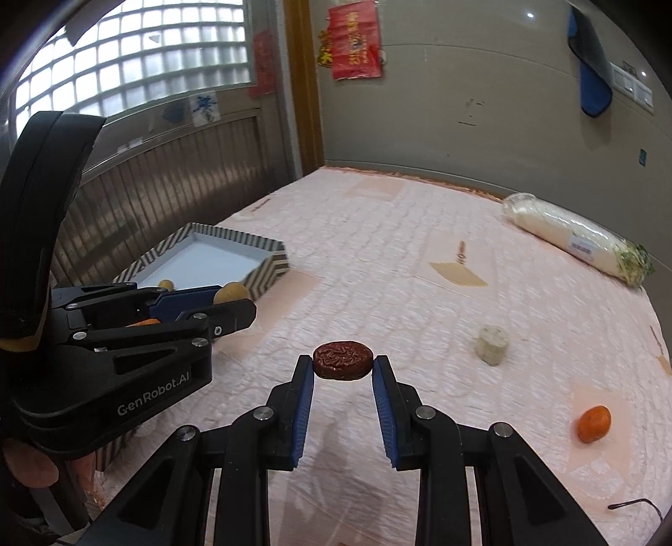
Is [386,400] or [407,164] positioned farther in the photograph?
[407,164]

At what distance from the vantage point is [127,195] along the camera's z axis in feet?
1.189

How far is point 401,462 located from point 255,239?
303 mm

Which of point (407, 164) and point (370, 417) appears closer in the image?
point (370, 417)

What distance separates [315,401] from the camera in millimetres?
188

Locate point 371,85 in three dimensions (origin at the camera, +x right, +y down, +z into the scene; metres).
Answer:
(0.100, -0.618, 0.560)

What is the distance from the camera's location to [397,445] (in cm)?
6.7

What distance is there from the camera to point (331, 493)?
134 mm

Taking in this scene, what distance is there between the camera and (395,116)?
598 millimetres

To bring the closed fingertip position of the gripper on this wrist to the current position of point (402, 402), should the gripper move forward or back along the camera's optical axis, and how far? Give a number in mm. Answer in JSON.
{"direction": "back", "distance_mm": 45}

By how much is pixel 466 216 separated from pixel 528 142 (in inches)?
14.86

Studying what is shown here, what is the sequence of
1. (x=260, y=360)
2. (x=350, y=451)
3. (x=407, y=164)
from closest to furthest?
(x=350, y=451) < (x=260, y=360) < (x=407, y=164)

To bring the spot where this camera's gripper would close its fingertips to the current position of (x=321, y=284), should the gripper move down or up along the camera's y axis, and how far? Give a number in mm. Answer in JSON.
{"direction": "up", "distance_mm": 52}

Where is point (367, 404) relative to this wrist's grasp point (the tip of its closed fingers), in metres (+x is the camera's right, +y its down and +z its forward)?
(0.022, 0.043, 0.054)

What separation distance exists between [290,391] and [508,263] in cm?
33.8

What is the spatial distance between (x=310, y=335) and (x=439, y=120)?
2.218ft

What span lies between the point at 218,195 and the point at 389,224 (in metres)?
0.451

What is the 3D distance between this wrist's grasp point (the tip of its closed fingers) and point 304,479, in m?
0.089

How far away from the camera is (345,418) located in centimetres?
17.6

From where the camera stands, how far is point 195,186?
506mm

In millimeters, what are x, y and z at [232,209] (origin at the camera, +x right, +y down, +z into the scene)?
(-284, -241, 631)

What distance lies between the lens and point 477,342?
0.669 feet

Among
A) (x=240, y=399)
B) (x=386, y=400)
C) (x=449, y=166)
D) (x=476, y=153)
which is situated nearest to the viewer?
(x=386, y=400)

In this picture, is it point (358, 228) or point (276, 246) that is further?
point (358, 228)

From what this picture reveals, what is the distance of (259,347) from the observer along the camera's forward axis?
0.229 metres

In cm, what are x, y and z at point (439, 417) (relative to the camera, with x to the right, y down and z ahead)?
(3.3, 3.9, 7.3)

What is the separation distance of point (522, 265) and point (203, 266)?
0.457m
